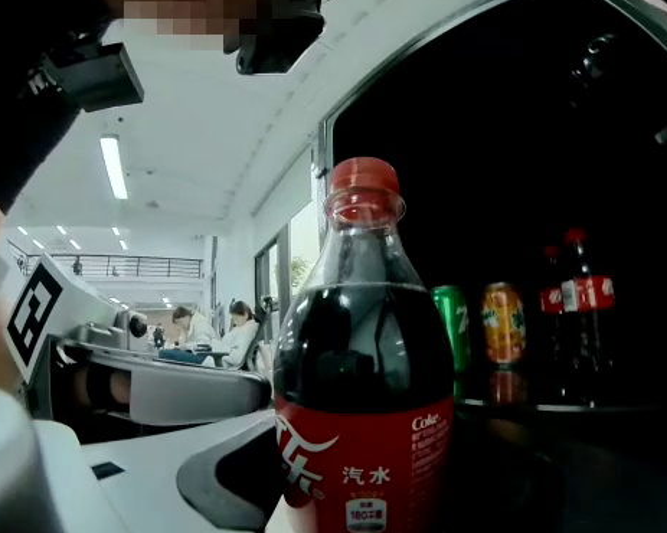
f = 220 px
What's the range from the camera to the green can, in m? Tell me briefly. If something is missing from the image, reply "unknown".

0.23 metres.

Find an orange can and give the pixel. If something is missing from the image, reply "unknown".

<503, 321>

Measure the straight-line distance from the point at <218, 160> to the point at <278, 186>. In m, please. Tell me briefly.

Looks like 0.92 metres.

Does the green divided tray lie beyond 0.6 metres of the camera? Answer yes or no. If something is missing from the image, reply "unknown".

unknown

